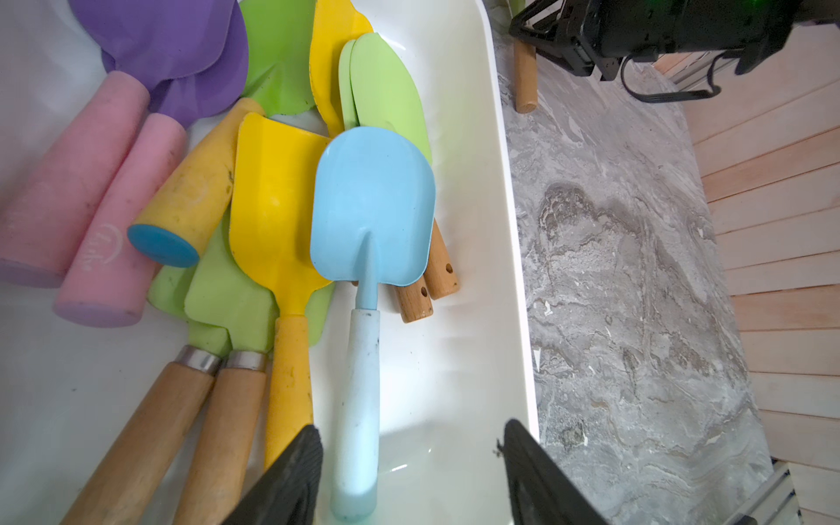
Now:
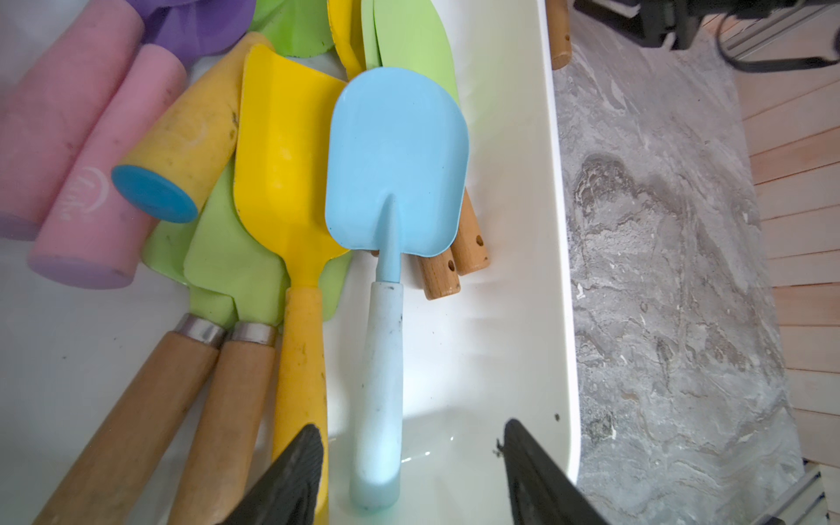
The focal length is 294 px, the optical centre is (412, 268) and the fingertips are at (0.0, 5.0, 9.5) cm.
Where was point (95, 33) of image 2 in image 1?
[109, 107]
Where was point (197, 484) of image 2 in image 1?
[196, 498]
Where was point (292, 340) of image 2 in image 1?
[281, 364]
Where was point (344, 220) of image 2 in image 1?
[327, 256]
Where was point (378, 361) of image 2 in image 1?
[356, 380]
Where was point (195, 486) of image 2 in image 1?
[195, 500]
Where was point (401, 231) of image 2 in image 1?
[378, 263]
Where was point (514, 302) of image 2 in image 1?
[481, 322]
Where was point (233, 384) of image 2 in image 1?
[228, 407]
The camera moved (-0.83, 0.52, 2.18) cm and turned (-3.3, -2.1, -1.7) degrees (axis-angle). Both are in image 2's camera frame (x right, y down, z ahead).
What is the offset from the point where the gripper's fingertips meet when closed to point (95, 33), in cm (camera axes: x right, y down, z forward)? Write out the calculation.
Same point in image 1: (109, 107)
Lens distortion: small
With the camera's turn undone = (109, 107) rotated by (3.3, 2.1, 1.7) degrees = (126, 82)
Shift in y = 82 - 33 = 49 px
Pixels from centre = 82 - 268 = -186 px
Depth = (focal length * move down - pixels from centre * move ahead) / shift = (294 * 0.52 - (-186) * 2.18) / 49 = (152.88 - (-405.48)) / 49 = 558.36 / 49 = 11.4 cm
Right of the camera ~ -12.3 cm
Down from the camera ~ -8.6 cm
From the fingertips = (right, down, depth) - fingertips = (-12.3, -8.6, 11.4) - (0.0, 5.0, 9.5) = (-12.3, -13.6, 1.9) cm
Would closing now pinch that exact spot? no
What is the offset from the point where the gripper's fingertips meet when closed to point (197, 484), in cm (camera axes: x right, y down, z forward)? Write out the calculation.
Same point in image 1: (196, 498)
Lens distortion: small, but non-square pixels can throw off triangulation
Depth ~ 11.0 cm
Right of the camera ~ -8.1 cm
Down from the camera ~ 7.6 cm
From the fingertips = (right, down, depth) - fingertips = (-8.1, 7.6, 11.0) - (0.0, 5.0, 9.5) = (-8.1, 2.6, 1.5) cm
Would closing now pinch that exact spot? no
